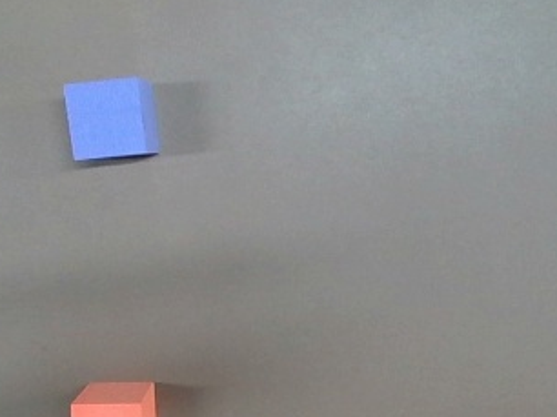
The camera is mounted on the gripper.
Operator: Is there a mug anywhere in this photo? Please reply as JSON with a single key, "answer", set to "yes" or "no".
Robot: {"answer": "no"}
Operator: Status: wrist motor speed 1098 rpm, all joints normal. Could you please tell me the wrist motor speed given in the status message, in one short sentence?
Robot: The wrist motor speed is 1098 rpm.
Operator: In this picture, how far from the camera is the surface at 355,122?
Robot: 0.626 m
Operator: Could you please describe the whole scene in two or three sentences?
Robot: Two blocks rest on a plain grey surface, one blue towards the upper left and one coral-red at the bottom left, partly cut off by the edge of the photo. Soft shadows fall on the surface, and the right side is empty.
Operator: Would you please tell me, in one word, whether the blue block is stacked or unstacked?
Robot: Unstacked
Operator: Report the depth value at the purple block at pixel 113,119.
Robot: 0.574 m
